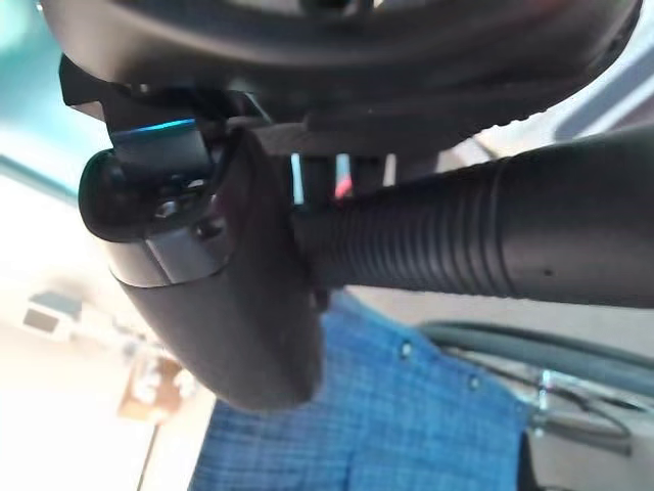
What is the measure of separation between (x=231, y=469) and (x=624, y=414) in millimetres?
374

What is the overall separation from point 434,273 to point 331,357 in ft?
0.394

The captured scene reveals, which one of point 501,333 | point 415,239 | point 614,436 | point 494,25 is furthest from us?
point 614,436

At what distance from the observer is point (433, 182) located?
64mm

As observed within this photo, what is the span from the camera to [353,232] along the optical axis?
70 millimetres

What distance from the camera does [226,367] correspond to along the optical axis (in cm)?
7.4

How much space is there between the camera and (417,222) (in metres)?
0.062

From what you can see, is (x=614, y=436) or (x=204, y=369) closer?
(x=204, y=369)

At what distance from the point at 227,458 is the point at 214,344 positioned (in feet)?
0.294

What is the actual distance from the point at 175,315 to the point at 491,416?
27.2 cm

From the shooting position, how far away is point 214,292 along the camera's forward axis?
6.0cm

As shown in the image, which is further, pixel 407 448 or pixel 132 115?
pixel 407 448

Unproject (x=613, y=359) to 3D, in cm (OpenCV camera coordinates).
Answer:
(20.3, 7.3, 21.6)

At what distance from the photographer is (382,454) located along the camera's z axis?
178 millimetres

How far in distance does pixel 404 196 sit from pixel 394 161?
0.120ft

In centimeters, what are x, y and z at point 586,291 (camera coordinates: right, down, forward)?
(4.3, 0.6, 5.0)

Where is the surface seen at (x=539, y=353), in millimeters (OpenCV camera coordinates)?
(160, 73, 231)

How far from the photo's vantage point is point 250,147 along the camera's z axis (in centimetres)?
6.2

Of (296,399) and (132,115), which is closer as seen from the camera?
(132,115)

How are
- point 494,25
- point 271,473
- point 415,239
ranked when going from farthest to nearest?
point 271,473 > point 415,239 > point 494,25

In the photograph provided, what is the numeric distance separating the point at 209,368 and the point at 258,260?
0.032m

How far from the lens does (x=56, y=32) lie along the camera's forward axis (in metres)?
0.044

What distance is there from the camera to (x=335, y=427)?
0.532ft
